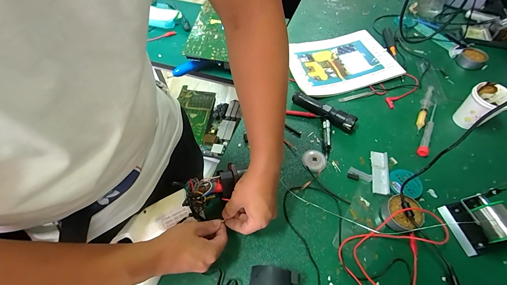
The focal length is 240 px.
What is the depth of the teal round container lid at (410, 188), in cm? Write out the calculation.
Opposite edges: (389, 185), (422, 185)
True span ≈ 6.5 cm
Apparent span = 422 - 389 = 33 px
Distance from the camera = focal length · true span / apparent span = 240 · 6.5 / 33 = 47.3 cm
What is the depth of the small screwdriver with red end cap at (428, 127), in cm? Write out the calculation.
Opposite edges: (436, 103), (418, 155)
True span ≈ 12.6 cm
Apparent span = √((436 - 418)² + (155 - 103)²) = 55 px
Distance from the camera = focal length · true span / apparent span = 240 · 12.6 / 55 = 55.0 cm
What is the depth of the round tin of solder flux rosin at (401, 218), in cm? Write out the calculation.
Opposite edges: (380, 213), (424, 213)
True span ≈ 8.0 cm
Apparent span = 424 - 380 = 44 px
Distance from the camera = focal length · true span / apparent span = 240 · 8.0 / 44 = 43.6 cm
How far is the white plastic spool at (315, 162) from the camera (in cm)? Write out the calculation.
Opposite edges: (301, 161), (326, 161)
True span ≈ 5.5 cm
Apparent span = 326 - 301 = 25 px
Distance from the camera = focal length · true span / apparent span = 240 · 5.5 / 25 = 52.8 cm
